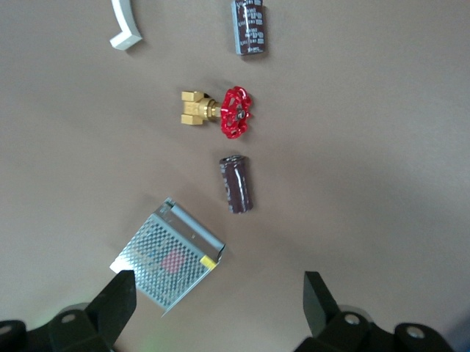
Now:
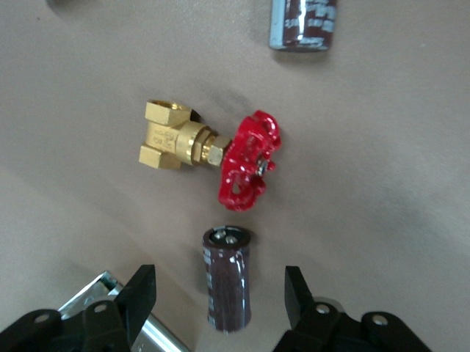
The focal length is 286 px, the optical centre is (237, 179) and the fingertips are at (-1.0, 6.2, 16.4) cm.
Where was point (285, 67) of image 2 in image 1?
[248, 63]
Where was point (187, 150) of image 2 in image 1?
[204, 112]
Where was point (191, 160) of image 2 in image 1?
[207, 117]
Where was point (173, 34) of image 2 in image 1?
[190, 56]
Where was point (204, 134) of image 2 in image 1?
[211, 103]
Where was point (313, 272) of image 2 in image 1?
[285, 176]
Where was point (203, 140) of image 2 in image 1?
[211, 105]
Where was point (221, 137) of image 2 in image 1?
[220, 103]
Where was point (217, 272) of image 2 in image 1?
[229, 175]
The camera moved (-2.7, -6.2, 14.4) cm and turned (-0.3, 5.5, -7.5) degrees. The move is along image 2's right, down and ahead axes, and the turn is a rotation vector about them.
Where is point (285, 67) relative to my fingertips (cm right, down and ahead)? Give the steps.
In image 1: (248, 63)
Lens distortion: small
With the camera's turn undone = (248, 63) rotated by (0.3, -5.5, 7.5) degrees = (236, 62)
Parallax in x = 236 - 285 = -49 px
Pixels from centre = 236 - 237 = -1 px
Depth = (focal length * move right - pixels from centre * move ahead) / parallax = (286 * (-2.7) - (-1) * 14.4) / (-49) = (-772.2 - (-14.4)) / (-49) = -757.8 / (-49) = 15.5 cm
Right of the camera = (x - centre x) * depth / focal length = (285 - 237) * 15.5 / 286 = 2.6 cm
Down from the camera = (y - centre y) * depth / focal length = (67 - 179) * 15.5 / 286 = -6.1 cm
Offset = (right, down, depth) - fingertips = (2.6, -6.1, 15.5) - (-1.0, 6.2, 16.4) = (3.6, -12.3, -0.9) cm
Between the fingers? no
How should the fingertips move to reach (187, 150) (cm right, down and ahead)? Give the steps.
In image 1: (204, 112)
Lens distortion: small
With the camera's turn undone = (204, 112) rotated by (0.3, -5.5, 7.5) degrees = (185, 104)
Parallax in y = 104 - 150 = -46 px
Pixels from centre = 104 - 179 = -75 px
Depth = (focal length * move down - pixels from centre * move ahead) / parallax = (286 * (-6.2) - (-75) * 14.4) / (-46) = (-1773.2 - (-1080)) / (-46) = -693.2 / (-46) = 15.1 cm
Right of the camera = (x - centre x) * depth / focal length = (187 - 237) * 15.1 / 286 = -2.6 cm
Down from the camera = (y - centre y) * depth / focal length = (150 - 179) * 15.1 / 286 = -1.5 cm
Offset = (right, down, depth) - fingertips = (-2.6, -1.5, 15.1) - (-1.0, 6.2, 16.4) = (-1.6, -7.7, -1.3) cm
Between the fingers? no
